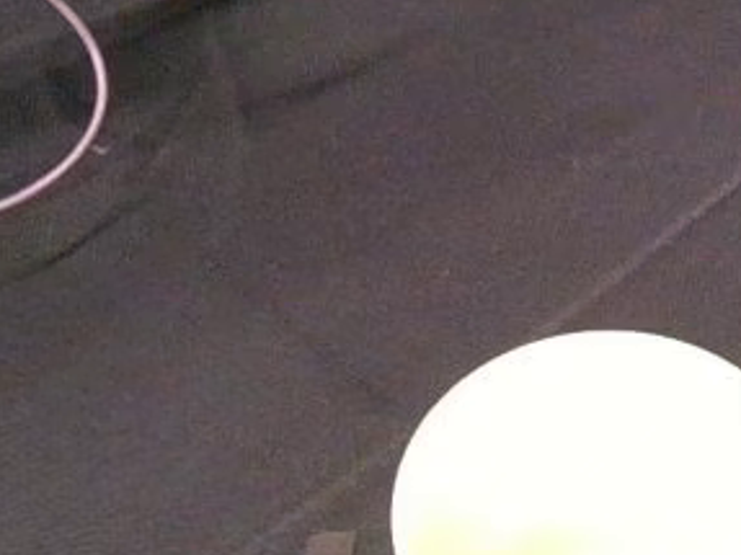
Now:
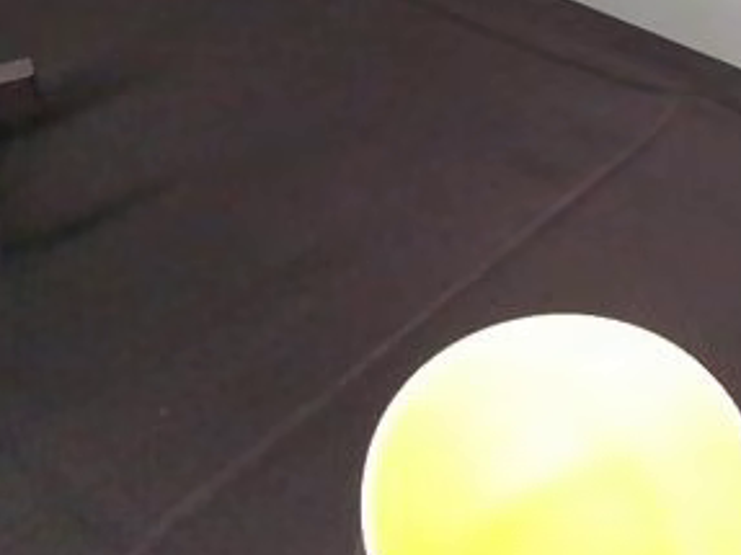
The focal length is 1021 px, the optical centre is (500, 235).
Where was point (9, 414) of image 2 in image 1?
[267, 271]
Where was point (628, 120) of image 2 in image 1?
out of view
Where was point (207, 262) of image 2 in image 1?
[473, 119]
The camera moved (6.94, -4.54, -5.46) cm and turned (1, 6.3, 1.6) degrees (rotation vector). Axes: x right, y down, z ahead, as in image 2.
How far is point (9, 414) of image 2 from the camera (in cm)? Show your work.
Match in image 1: (267, 271)
Lens distortion: small
Without the rotation = (267, 271) rotated by (-1, -6.3, -1.6) degrees = (147, 299)
Shift in x = 147 - 9 = 138 px
Pixels from centre = 147 - 500 = -353 px
Depth = (focal length * move right - pixels from centre * move ahead) / shift = (1021 * 6.94 - (-353) * (-5.46)) / 138 = (7085.74 - 1927.38) / 138 = 5158.36 / 138 = 37.4 cm
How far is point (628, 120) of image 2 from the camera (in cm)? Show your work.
Match in image 1: out of view, so can't triangulate
Estimated depth ~ 47.1 cm
